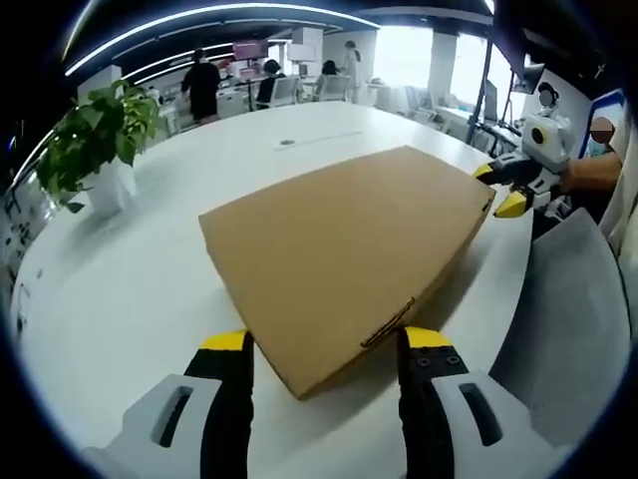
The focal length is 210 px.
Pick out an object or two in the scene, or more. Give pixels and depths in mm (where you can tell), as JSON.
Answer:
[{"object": "white table", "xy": [130, 289]}, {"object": "shoe box", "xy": [344, 266], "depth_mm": 117}]

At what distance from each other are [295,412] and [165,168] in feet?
2.094

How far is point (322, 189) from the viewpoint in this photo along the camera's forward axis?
17.6 centimetres

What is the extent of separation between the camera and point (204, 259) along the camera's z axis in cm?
23.6

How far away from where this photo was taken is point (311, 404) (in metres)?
0.133

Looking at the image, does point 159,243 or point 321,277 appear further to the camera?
point 159,243

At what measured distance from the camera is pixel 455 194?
0.183 metres

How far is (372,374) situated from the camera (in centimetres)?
15.3

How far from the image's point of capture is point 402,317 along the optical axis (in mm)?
98

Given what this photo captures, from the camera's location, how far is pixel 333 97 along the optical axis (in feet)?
9.420

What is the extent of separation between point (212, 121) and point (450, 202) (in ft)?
9.504

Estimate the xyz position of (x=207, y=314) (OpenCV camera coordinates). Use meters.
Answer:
(-0.124, 0.080, 0.184)

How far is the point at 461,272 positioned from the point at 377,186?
0.547ft

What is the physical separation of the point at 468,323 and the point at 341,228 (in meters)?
0.184

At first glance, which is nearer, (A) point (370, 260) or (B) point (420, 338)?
(B) point (420, 338)

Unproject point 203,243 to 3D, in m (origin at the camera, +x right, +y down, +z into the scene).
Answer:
(-0.168, 0.008, 0.254)

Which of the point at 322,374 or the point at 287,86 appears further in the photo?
the point at 287,86

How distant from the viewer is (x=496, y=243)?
273 mm
